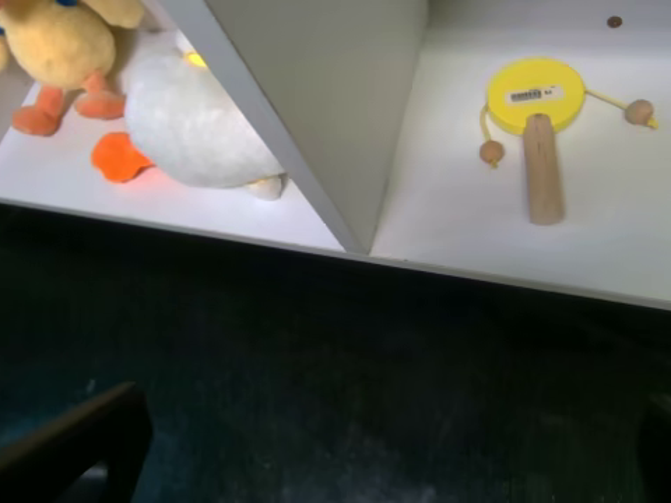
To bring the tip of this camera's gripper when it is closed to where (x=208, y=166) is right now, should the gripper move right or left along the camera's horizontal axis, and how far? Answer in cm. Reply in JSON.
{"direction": "left", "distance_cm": 7.3}

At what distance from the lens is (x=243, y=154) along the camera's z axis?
0.233 m

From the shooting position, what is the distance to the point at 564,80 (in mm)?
242

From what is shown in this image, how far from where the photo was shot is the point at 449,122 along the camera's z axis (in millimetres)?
261

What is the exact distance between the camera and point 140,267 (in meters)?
0.398

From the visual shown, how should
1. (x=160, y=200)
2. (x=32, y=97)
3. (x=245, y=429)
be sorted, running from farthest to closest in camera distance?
1. (x=32, y=97)
2. (x=245, y=429)
3. (x=160, y=200)

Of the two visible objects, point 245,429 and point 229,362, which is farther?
point 229,362

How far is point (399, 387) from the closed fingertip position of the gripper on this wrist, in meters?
0.214

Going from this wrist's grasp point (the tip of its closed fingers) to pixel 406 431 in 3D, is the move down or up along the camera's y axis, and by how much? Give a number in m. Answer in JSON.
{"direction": "down", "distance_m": 0.084}

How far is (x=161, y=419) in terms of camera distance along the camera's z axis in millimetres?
94

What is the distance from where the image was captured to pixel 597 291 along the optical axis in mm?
206

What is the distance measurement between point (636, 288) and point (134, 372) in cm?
34.4

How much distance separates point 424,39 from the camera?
0.288m

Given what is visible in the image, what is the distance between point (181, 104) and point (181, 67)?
0.020 meters

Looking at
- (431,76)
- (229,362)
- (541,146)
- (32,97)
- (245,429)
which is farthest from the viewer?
(32,97)

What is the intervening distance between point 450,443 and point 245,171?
0.205 m

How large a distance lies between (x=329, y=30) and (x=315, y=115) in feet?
0.101

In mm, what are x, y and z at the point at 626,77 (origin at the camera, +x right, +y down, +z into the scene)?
(160, -96, 240)

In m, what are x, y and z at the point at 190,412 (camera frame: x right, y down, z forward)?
(-0.104, 0.117, 0.338)

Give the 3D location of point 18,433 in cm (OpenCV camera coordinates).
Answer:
(-24.6, 14.3, 37.2)

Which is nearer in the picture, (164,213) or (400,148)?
(400,148)

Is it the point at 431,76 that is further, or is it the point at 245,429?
the point at 245,429

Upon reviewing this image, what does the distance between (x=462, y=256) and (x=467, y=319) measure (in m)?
0.091

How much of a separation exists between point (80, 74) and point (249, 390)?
0.828 ft

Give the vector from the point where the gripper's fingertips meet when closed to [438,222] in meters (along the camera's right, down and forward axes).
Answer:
(0.047, -0.047, 0.141)

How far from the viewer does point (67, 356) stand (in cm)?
38.7

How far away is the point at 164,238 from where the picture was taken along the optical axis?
1.318ft
